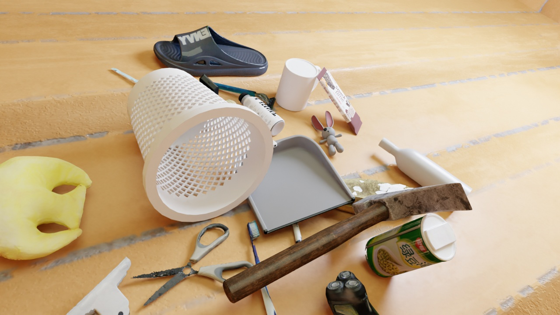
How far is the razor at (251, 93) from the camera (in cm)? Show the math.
Opposite edges: (214, 83), (273, 104)
Physical size across the line of sight ≈ 13.8 cm
Apparent size = √((273 - 214)² + (104 - 83)²) = 63 px
Focal length ≈ 400 px
Depth = focal length · physical size / apparent size = 400 · 13.8 / 63 = 87.6 cm
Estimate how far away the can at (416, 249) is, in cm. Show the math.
Opposite edges: (365, 257), (454, 233)
Physical size across the line of sight ≈ 13.6 cm
Apparent size = √((454 - 365)² + (257 - 233)²) = 92 px
Depth = focal length · physical size / apparent size = 400 · 13.6 / 92 = 59.1 cm
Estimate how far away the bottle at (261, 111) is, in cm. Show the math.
Opposite edges: (243, 93), (281, 131)
Physical size across the line of sight ≈ 11.1 cm
Apparent size = √((281 - 243)² + (131 - 93)²) = 54 px
Depth = focal length · physical size / apparent size = 400 · 11.1 / 54 = 82.2 cm
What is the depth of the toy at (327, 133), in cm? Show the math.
Opposite edges: (326, 111), (340, 152)
Physical size across the line of sight ≈ 9.2 cm
Apparent size = √((340 - 326)² + (152 - 111)²) = 43 px
Depth = focal length · physical size / apparent size = 400 · 9.2 / 43 = 85.6 cm
